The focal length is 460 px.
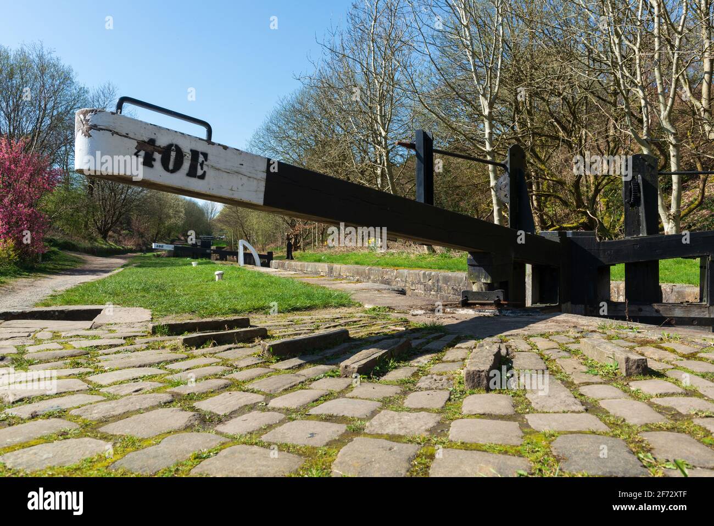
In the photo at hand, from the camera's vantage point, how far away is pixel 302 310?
6727mm

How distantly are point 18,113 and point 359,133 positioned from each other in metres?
22.5

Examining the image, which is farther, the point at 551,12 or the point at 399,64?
the point at 399,64

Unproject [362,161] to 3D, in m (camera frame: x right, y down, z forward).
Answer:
(0.27, -4.74, 21.75)

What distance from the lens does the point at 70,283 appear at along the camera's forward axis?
11.5 meters

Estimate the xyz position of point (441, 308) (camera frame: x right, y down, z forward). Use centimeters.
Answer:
(111, 59, 606)

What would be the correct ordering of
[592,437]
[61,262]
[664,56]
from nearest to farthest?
[592,437], [664,56], [61,262]

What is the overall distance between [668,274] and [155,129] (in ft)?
30.3

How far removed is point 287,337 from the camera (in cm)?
439

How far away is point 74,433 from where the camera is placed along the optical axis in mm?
2064

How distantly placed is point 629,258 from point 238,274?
394 inches

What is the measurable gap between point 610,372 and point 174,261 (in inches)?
968

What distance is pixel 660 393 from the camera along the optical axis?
246cm

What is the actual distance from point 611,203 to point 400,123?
8.93 m

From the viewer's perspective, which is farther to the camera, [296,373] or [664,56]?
[664,56]

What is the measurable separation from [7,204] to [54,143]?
58.7ft

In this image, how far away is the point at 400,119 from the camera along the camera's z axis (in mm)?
19438

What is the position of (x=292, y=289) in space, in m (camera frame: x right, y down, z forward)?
(-1.22, 0.51, 8.76)

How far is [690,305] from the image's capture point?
5723mm

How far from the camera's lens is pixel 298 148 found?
27828mm

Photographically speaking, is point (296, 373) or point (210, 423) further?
point (296, 373)

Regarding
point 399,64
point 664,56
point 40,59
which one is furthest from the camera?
point 40,59

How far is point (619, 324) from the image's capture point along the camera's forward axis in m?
4.56
